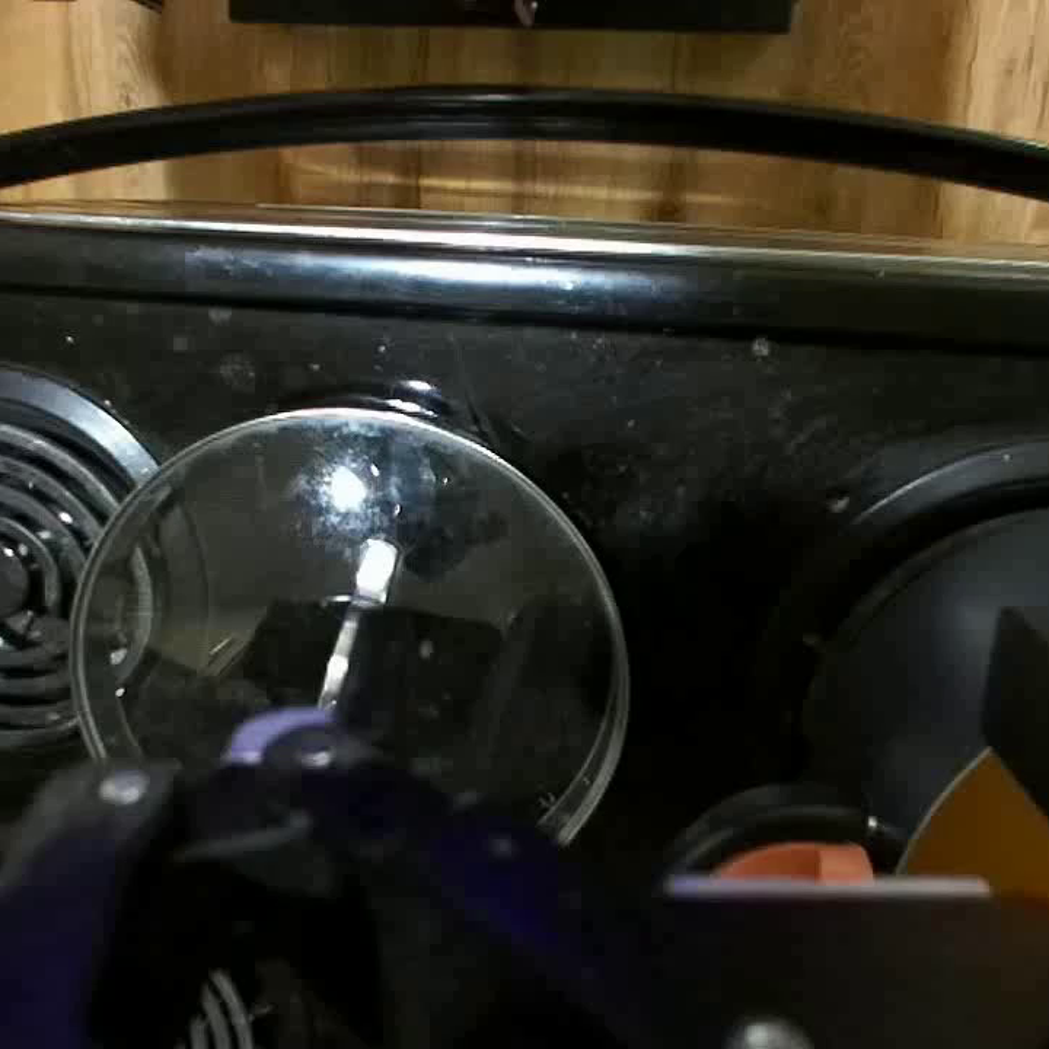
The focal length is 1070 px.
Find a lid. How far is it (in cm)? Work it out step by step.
Location: (343, 570)
Endpoints: (91, 556), (622, 649)
Apparent size = sqrt((622 - 91)^2 + (649 - 556)^2) = 539 px
Physical size ≈ 22.4 cm
Depth = focal length * physical size / apparent size = 1070 * 22.4 / 539 = 44.5 cm
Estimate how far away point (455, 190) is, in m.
1.19
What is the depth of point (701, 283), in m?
0.40
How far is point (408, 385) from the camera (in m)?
0.43
